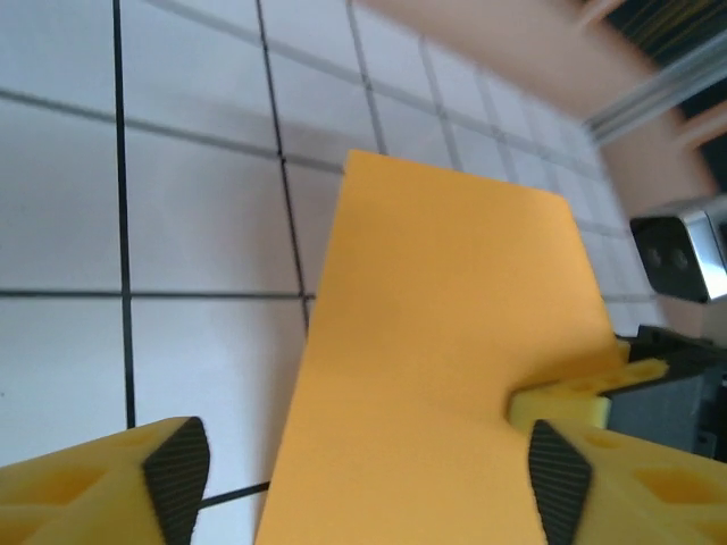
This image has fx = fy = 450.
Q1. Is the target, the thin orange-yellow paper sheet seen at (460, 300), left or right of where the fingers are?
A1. right

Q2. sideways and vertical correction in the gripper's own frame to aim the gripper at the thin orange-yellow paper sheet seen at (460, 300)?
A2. right by 4.0 cm, down by 2.3 cm

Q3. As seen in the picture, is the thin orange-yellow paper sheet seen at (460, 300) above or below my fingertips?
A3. above

